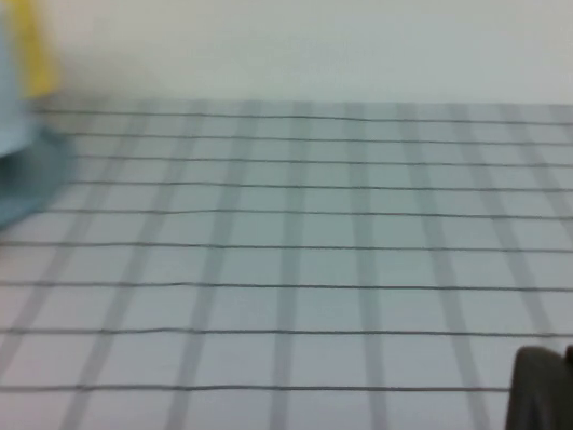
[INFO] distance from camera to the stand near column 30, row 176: 0.470 metres
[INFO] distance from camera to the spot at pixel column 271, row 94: 0.595 metres
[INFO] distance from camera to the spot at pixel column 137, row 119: 0.558 metres
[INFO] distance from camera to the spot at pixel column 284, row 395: 0.316 metres
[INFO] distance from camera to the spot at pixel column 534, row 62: 0.579 metres
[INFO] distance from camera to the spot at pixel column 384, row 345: 0.346 metres
